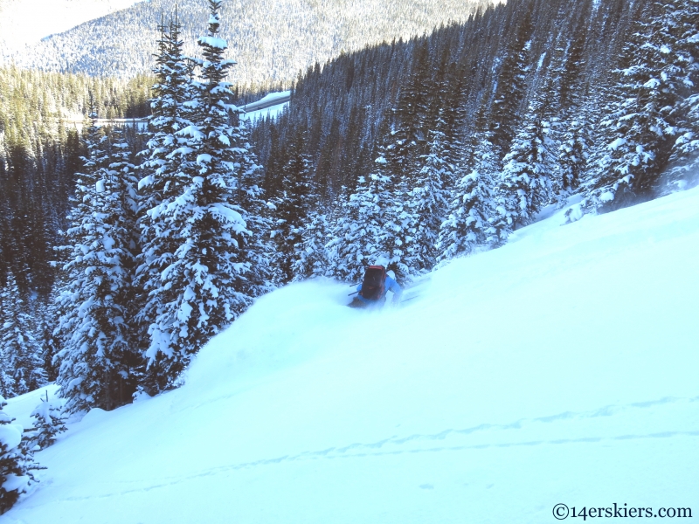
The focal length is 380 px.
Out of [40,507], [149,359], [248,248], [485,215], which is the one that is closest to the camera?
[40,507]

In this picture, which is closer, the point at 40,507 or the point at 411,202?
the point at 40,507

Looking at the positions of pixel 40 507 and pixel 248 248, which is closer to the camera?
pixel 40 507

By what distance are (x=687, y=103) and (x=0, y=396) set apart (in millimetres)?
27702

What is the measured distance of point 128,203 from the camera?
685 inches

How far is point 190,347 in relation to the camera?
14758 millimetres

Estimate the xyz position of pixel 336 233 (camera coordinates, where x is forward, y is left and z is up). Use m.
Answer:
(22.50, 0.75, 1.68)

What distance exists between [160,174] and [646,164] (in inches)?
882

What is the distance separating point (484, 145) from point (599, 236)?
47.6ft

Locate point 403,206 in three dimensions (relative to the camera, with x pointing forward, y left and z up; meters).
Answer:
(21.64, -3.06, 3.16)

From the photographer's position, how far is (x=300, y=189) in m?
26.0

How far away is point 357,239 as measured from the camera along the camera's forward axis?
2097 cm

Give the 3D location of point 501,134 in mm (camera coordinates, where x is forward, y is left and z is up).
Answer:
(29891, -11909, 10056)

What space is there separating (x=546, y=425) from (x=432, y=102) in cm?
2994

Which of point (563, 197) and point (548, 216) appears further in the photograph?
point (563, 197)

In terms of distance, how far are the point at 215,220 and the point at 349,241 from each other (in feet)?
26.2

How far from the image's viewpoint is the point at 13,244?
67875mm

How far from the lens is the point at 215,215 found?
14.9 metres

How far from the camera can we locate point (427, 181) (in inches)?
943

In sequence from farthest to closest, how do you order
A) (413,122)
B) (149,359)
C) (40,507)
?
(413,122) → (149,359) → (40,507)

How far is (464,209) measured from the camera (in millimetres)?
22500

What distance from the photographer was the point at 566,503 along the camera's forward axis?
3020mm

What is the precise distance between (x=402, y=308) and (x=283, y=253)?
16083mm
